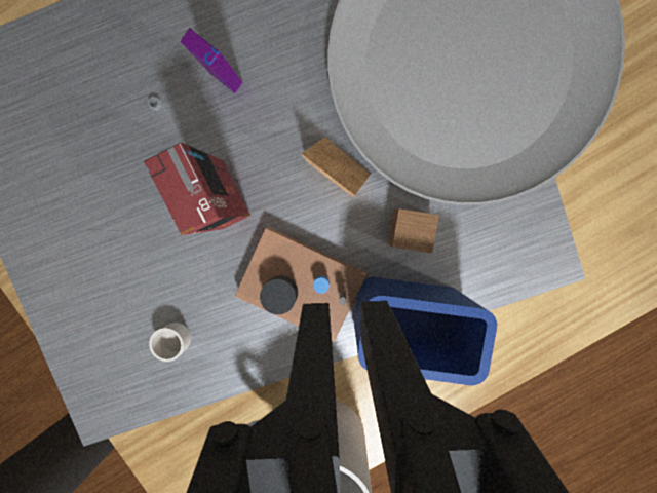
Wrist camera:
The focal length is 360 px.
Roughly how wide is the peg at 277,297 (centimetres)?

3.0

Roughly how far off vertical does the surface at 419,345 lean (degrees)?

0

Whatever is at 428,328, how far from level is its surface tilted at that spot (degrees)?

0

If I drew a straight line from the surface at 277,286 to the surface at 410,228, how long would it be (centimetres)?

11.8

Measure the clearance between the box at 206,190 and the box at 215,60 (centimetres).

5.8

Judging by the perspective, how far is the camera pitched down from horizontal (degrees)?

84

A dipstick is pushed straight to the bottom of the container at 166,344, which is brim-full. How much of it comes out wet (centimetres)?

1.7

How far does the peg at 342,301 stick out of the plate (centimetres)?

2.1

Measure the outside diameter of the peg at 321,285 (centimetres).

1.3

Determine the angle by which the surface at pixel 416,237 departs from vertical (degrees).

90

